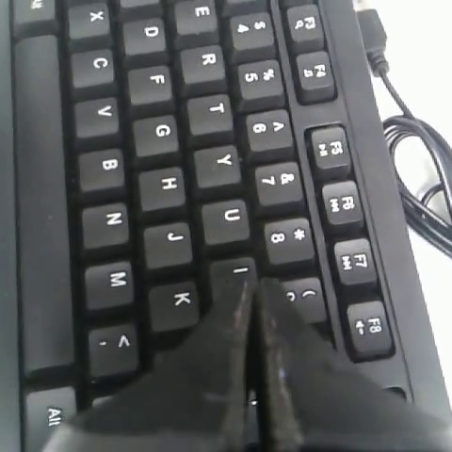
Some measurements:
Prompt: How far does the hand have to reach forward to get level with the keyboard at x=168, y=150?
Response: Approx. 49 millimeters.

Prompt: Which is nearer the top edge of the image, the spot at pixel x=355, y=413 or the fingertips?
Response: The fingertips are nearer the top of the image than the spot at pixel x=355, y=413.

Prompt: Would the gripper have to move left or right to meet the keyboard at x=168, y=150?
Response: Left, that's it.

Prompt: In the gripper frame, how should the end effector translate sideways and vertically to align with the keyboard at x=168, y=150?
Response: Shift 27 millimeters left and 38 millimeters up.

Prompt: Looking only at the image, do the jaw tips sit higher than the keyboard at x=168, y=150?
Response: No.

